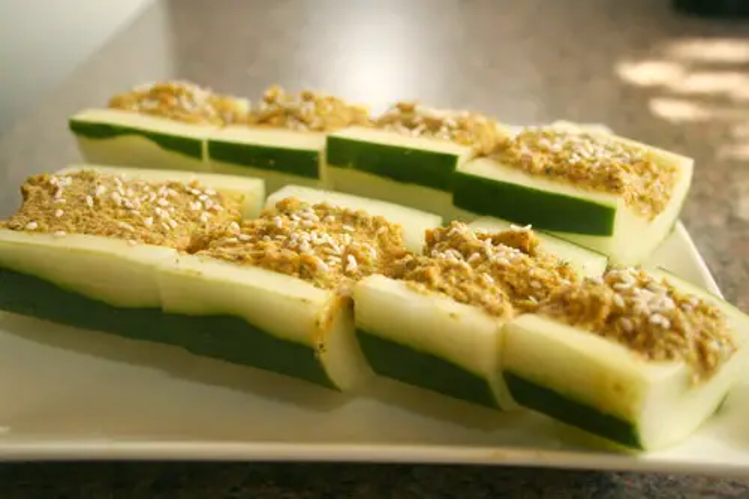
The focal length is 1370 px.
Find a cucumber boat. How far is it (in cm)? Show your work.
Position in the image: (282, 289)
Edges: (171, 319), (405, 250)
Apparent size = √((405 − 171)² + (319 − 250)²) = 244 px
Real size ≈ 5.5 cm
Distance from the camera = focal length × real size ÷ apparent size = 1370 × 5.5 ÷ 244 = 30.9 cm
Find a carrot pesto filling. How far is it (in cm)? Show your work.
Position in the image: (310, 243)
Edges: (205, 240), (405, 249)
Apparent size = √((405 − 205)² + (249 − 240)²) = 200 px
Real size ≈ 4.7 cm
Distance from the camera = focal length × real size ÷ apparent size = 1370 × 4.7 ÷ 200 = 32.2 cm
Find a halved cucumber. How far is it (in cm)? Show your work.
Position in the image: (571, 207)
Edges: (454, 186), (673, 222)
Apparent size = √((673 − 454)² + (222 − 186)²) = 222 px
Real size ≈ 5.7 cm
Distance from the camera = focal length × real size ÷ apparent size = 1370 × 5.7 ÷ 222 = 35.2 cm
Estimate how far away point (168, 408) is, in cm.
30.7
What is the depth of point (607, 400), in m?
0.276
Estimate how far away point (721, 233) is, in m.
0.413
